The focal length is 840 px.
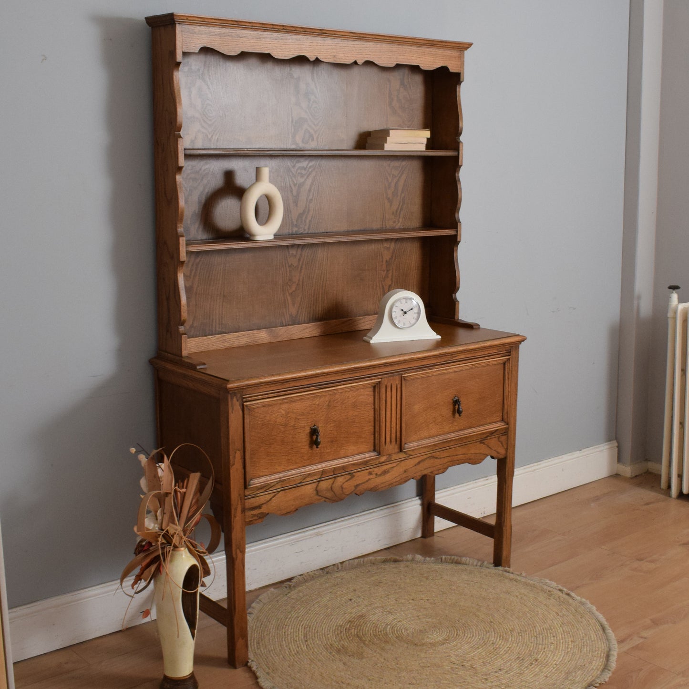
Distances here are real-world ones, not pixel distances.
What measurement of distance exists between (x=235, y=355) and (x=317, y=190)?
0.69 meters

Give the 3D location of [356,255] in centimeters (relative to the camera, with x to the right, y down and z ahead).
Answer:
(4, -33, 310)

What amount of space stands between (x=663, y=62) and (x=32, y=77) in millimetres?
2895

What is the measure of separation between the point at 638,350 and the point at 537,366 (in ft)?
2.09

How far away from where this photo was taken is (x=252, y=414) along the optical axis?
242 cm

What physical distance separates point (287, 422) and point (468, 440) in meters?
0.76

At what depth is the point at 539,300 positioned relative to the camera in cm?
376

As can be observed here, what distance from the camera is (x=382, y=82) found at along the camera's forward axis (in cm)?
306

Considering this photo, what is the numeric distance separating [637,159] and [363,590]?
2.37 meters

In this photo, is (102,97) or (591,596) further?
(591,596)

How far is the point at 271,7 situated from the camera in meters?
2.76

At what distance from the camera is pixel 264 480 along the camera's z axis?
2469 mm

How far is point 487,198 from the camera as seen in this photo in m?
3.48

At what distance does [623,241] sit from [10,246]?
285 cm

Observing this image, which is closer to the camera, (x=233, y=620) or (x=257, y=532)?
(x=233, y=620)

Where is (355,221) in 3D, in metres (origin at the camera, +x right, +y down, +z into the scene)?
(0.04, -0.45, 3.08)

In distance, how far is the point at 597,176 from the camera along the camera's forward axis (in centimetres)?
389

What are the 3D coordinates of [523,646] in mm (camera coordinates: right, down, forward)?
(554, 933, 2609)

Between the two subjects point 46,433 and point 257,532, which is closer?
point 46,433

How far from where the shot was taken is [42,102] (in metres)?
2.37

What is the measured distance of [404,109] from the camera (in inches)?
124
